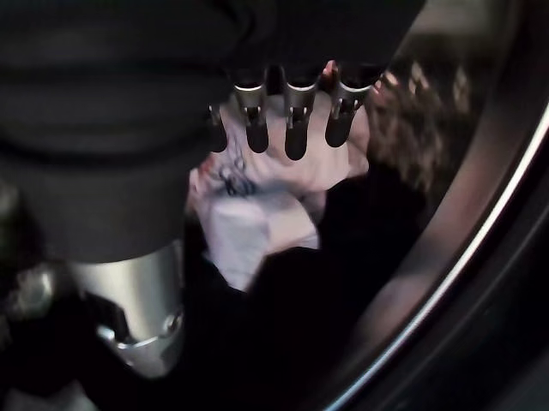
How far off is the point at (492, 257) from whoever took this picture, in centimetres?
Around 9.4 cm
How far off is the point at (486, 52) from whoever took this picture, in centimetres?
Around 17.3 cm
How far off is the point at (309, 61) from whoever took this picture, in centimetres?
Around 6.9 cm
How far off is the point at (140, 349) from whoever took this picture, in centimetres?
Around 9.5 cm
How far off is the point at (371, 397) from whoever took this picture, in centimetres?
Around 11.4 cm
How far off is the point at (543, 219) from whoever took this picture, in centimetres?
Around 8.8 cm
